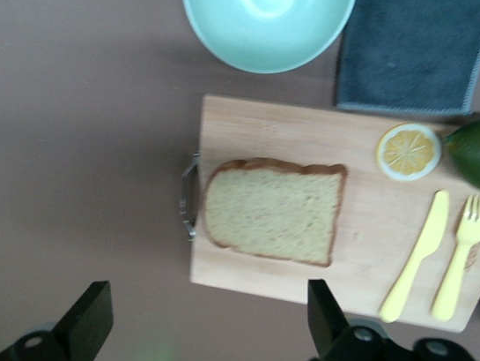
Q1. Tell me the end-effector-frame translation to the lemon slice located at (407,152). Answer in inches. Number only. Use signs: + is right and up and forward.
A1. (7, 2, 7)

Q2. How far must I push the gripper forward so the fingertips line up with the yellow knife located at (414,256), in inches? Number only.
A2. 8

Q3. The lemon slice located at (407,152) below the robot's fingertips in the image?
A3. No

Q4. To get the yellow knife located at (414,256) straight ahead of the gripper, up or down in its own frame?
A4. down

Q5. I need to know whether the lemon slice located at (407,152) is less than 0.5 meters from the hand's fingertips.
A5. Yes

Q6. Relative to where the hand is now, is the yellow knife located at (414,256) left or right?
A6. right

